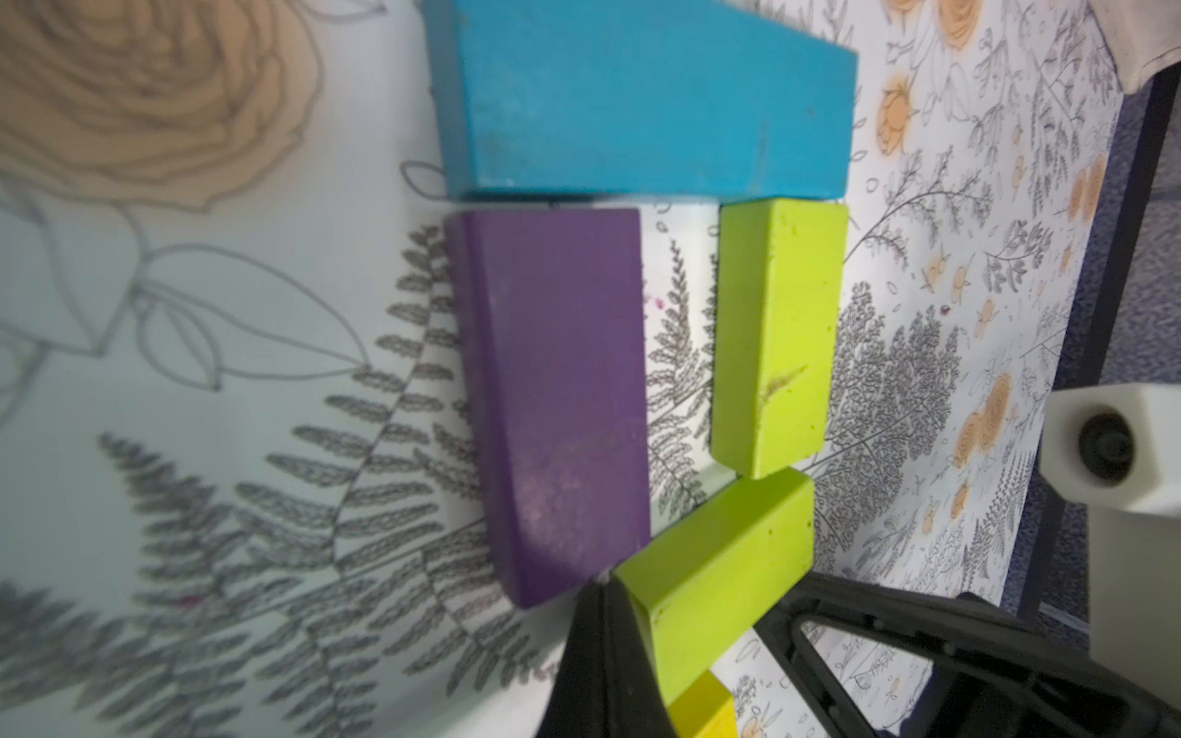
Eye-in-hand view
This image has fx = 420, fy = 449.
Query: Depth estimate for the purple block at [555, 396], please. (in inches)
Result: about 2.5 in
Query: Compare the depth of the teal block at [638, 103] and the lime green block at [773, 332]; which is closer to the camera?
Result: the teal block
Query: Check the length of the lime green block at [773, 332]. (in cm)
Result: about 5.9 cm
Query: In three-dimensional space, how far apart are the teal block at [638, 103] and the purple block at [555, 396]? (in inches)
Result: about 1.7 in
